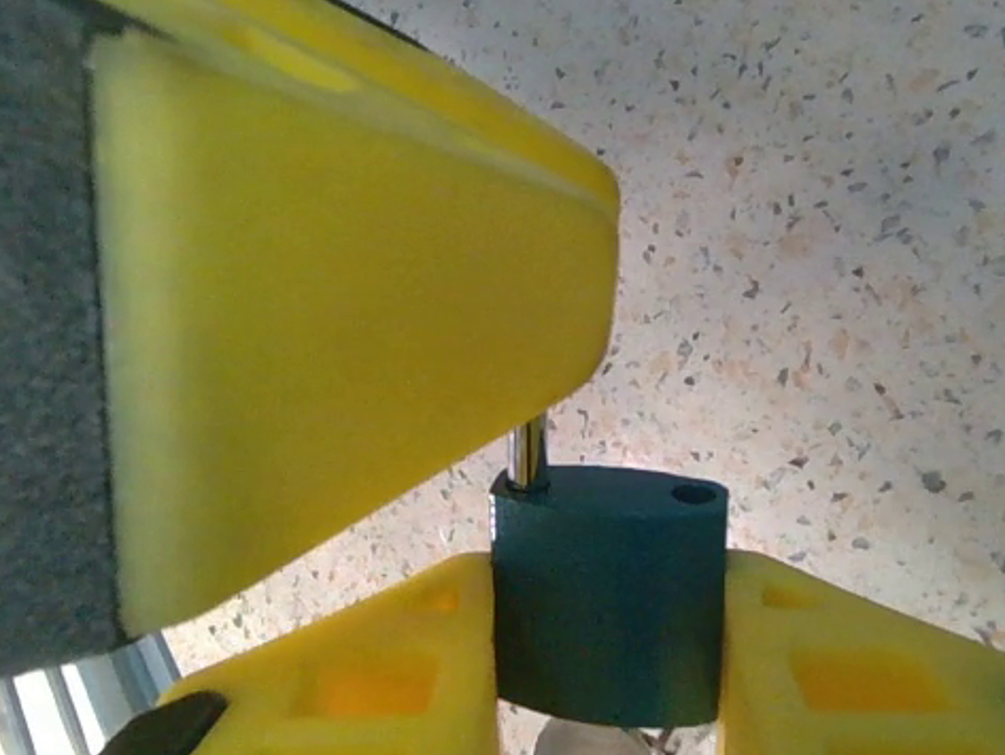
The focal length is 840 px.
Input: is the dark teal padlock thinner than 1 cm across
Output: No.
